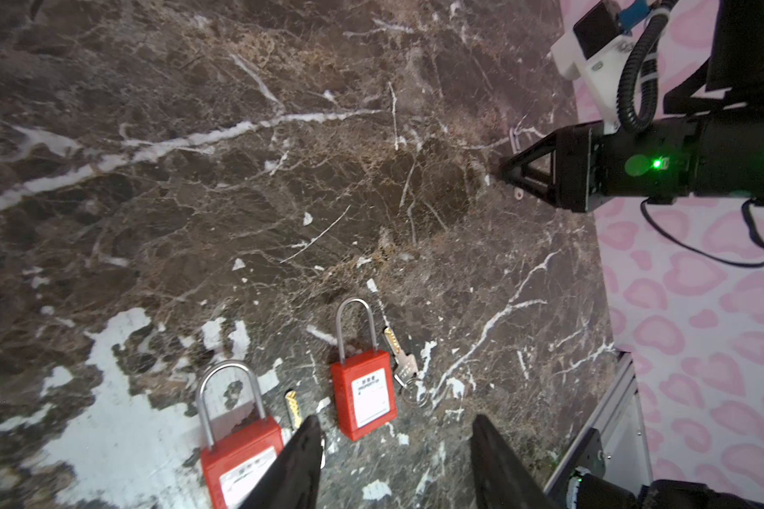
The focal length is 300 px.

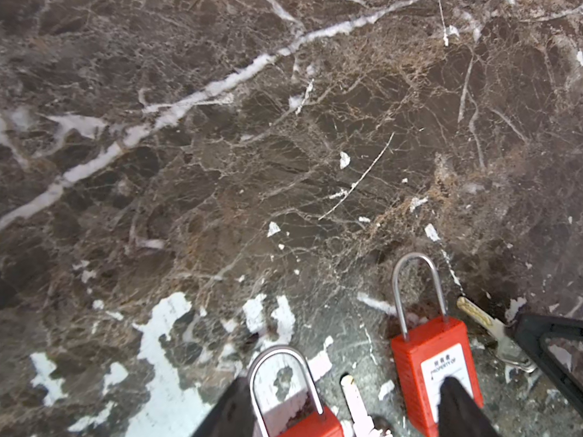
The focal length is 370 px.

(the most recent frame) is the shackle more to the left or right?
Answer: Right
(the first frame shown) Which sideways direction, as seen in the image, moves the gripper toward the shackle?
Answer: Left
